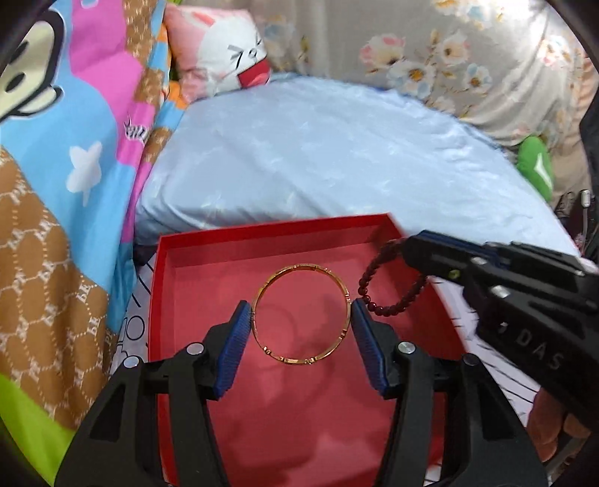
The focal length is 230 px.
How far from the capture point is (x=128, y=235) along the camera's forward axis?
22.6 centimetres

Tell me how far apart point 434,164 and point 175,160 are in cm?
47.1

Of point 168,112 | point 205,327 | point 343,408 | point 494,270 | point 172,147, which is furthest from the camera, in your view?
point 168,112

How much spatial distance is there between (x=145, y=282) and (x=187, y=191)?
11.6 cm

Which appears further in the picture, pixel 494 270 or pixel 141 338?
pixel 141 338

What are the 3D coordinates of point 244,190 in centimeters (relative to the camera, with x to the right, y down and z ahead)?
(-6.4, -6.1, 25.7)

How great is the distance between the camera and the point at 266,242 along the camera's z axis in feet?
0.74

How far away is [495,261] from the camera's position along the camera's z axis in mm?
82

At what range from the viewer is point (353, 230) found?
246 mm

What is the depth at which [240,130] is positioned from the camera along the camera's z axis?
1.199ft

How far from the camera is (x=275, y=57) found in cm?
67.6

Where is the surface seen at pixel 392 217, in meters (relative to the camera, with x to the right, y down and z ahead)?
(0.102, -0.029, 0.238)

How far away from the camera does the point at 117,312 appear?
0.18 meters

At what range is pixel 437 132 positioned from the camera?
1.962 feet

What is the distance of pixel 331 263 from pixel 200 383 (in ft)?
0.65

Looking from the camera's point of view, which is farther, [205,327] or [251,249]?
[251,249]

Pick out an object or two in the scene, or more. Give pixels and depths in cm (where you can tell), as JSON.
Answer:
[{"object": "red box", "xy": [164, 299], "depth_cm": 17.2}, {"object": "gold bangle", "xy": [301, 314]}]

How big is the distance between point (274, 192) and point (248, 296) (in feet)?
0.40
